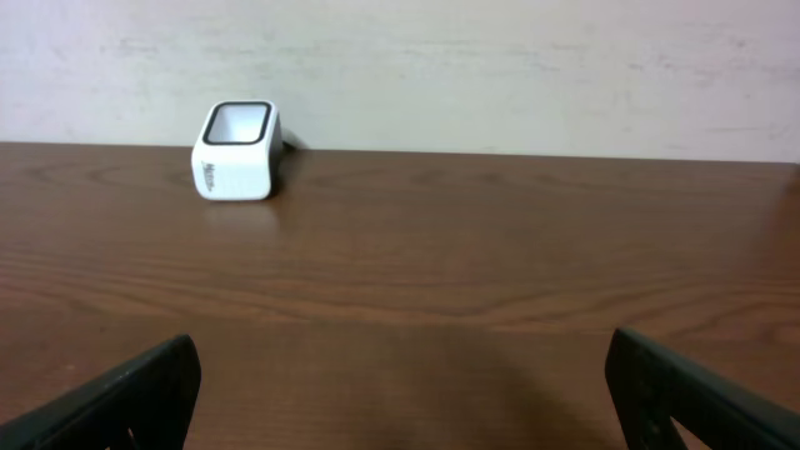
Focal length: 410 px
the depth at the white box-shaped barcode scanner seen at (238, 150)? About 449 mm from the camera.
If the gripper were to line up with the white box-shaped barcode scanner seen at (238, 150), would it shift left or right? The white box-shaped barcode scanner seen at (238, 150)? left.
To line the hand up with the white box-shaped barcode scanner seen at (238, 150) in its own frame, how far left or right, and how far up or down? Move the gripper 178 mm to the left and 42 mm down.
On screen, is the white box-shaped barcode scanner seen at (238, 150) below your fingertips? No.
